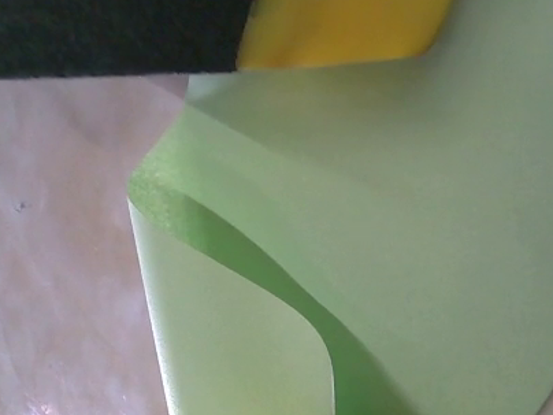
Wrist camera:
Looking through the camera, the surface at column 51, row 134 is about 0.175m away.
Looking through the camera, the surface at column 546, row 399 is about 0.075m away.
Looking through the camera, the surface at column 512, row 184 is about 0.080m away.
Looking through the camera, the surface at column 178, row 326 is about 0.132m away.
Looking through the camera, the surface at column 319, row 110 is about 0.105m away.
